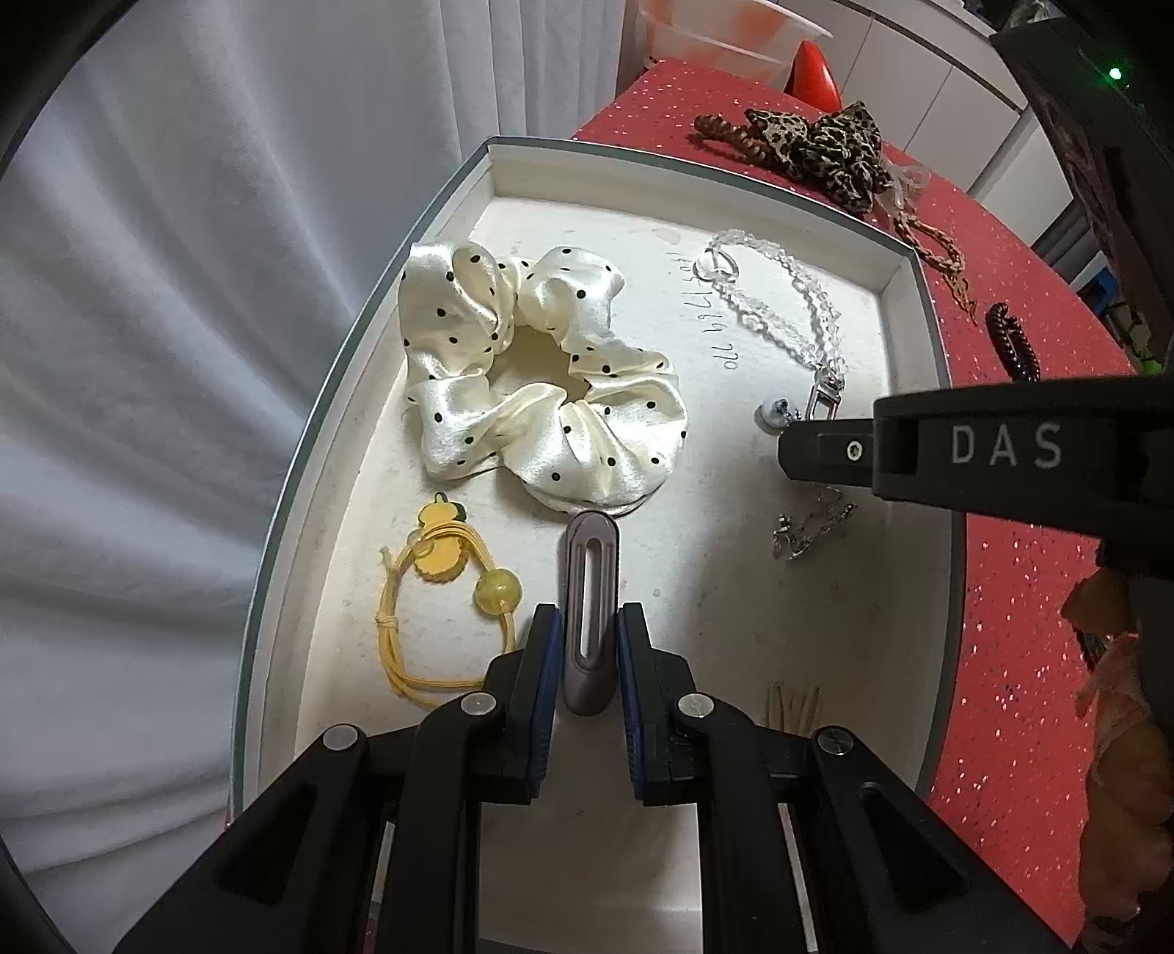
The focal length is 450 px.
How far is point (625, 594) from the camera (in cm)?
13.5
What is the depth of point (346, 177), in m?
0.264
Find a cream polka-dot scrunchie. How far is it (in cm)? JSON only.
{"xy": [540, 382], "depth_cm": 13.7}
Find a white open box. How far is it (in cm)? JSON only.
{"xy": [507, 158], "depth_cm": 16.3}
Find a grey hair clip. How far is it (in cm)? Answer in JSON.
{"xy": [588, 610], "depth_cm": 12.9}
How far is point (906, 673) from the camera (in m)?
0.122
